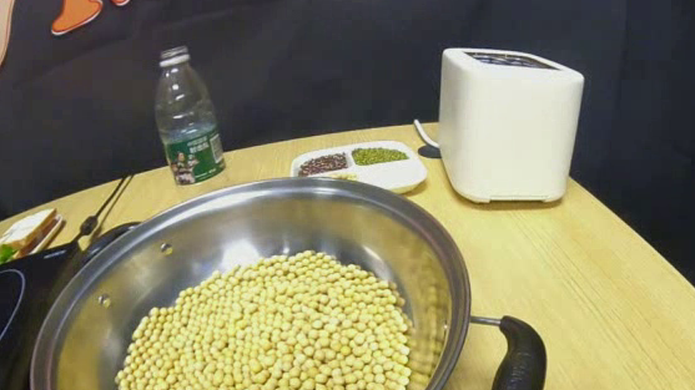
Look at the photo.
So how far away from us is the surface at x=459, y=376 in this picture?
Approximately 21 centimeters.

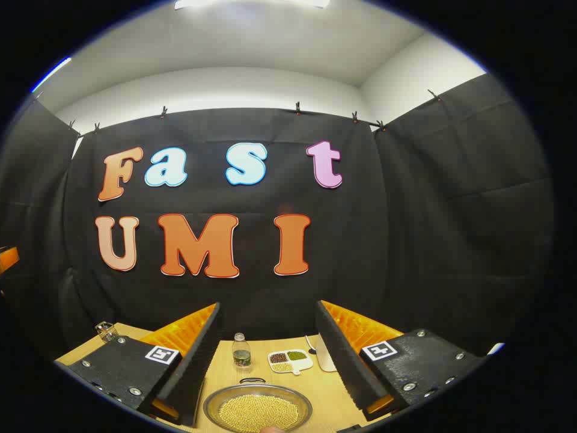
So how far away from us is the surface at x=249, y=285 in this picture?
Approximately 78 centimeters.

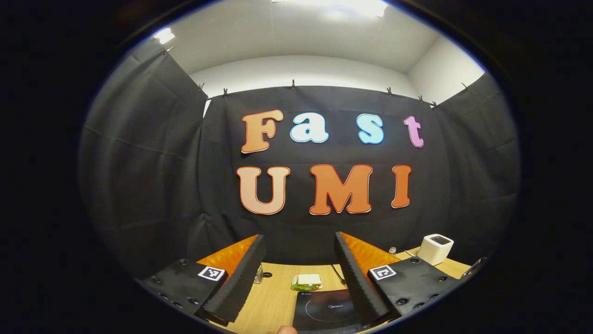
So how far away from us is the surface at x=247, y=151 in this picture?
Approximately 82 centimeters.

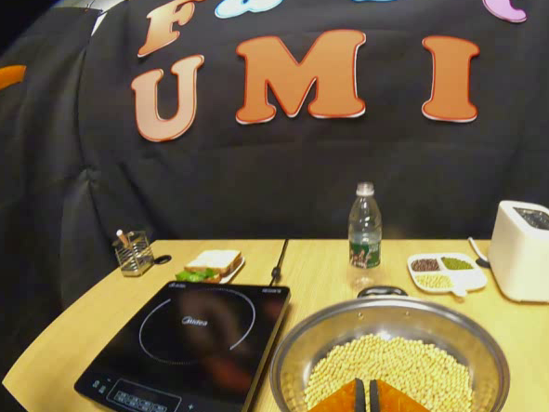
So how far away from us is the surface at x=175, y=300 in this picture?
Approximately 48 centimeters.

